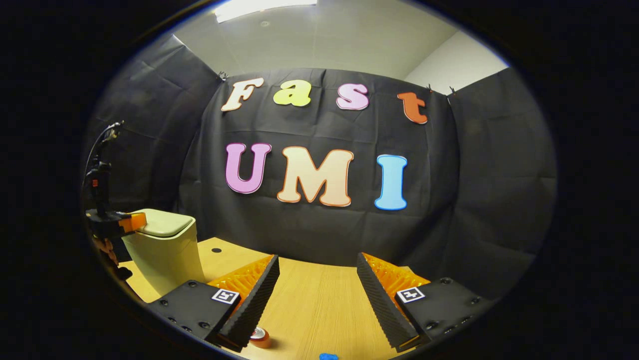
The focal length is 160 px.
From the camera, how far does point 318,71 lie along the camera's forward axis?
2.669ft

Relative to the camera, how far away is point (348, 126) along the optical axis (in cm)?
77.6

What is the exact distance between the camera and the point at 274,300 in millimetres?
433

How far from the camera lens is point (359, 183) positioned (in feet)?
2.477

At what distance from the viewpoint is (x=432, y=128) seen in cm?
73.5

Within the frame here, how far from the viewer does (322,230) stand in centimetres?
77.2

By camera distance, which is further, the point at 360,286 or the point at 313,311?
the point at 360,286

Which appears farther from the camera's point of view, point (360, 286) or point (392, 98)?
point (392, 98)

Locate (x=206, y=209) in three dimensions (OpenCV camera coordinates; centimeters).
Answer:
(-67.2, 9.2, 84.2)

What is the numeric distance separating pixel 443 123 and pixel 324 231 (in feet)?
3.524

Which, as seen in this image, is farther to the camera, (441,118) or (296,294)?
(441,118)

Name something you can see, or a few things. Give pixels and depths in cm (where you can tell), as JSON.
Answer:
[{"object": "bin", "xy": [167, 252]}, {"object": "pop can", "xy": [259, 336]}, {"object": "wooden table", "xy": [319, 310], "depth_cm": 40.9}]

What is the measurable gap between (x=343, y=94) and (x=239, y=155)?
727 millimetres

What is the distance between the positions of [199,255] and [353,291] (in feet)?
2.342

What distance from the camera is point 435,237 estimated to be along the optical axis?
2.407 feet

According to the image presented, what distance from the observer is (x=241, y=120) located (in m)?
0.824

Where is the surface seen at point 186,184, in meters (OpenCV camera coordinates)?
(-0.850, -0.087, 0.832)

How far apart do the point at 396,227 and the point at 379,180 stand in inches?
10.87
